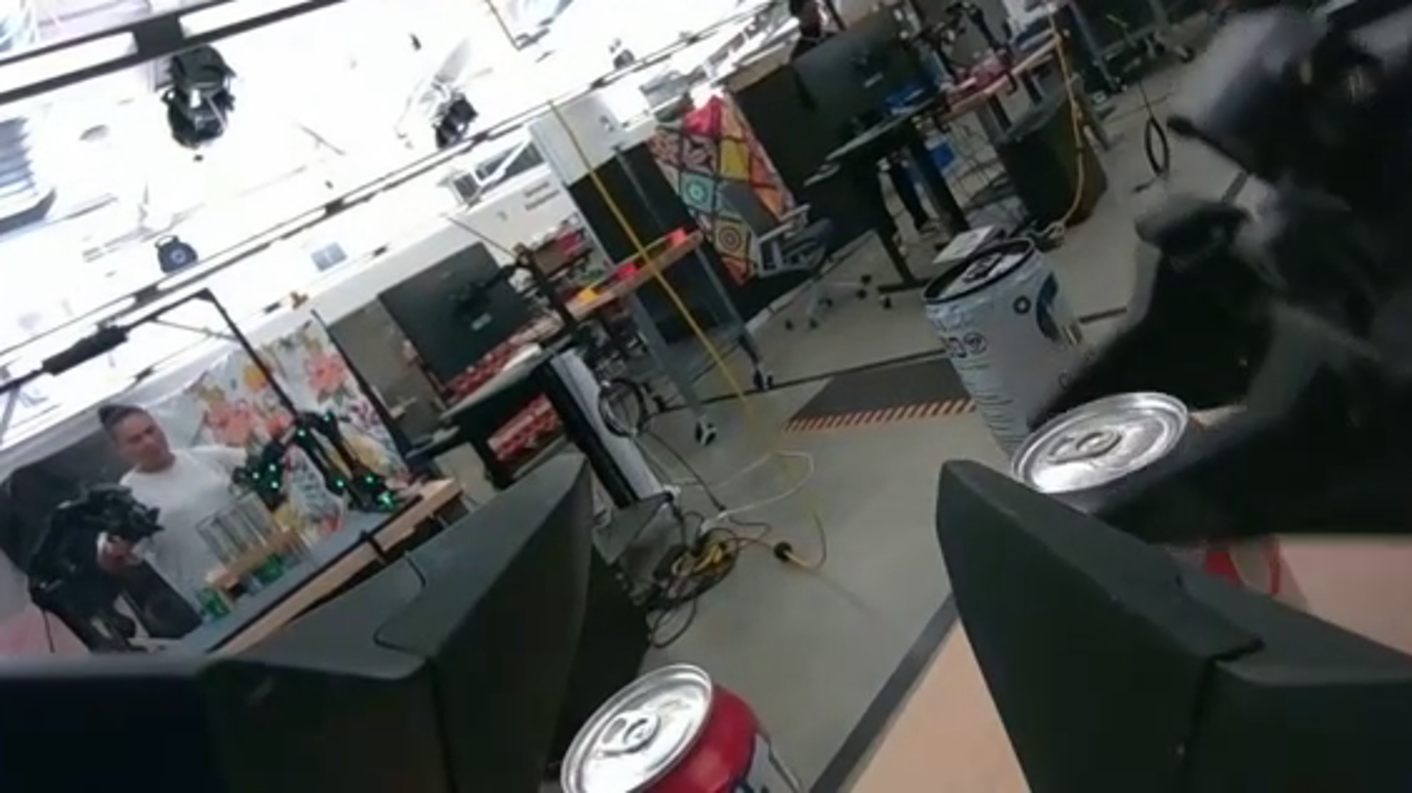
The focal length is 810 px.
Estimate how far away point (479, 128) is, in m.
4.84
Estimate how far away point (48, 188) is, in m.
3.66
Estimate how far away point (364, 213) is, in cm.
457.6
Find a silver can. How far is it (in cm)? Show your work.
Location: (1000, 316)
Opposite edges: (956, 372), (1068, 310)
Apparent size = √((1068 − 956)² + (372 − 310)²) = 128 px
Actual size ≈ 5.4 cm
Distance from the camera = focal length × actual size / apparent size = 810 × 5.4 / 128 = 34.2 cm
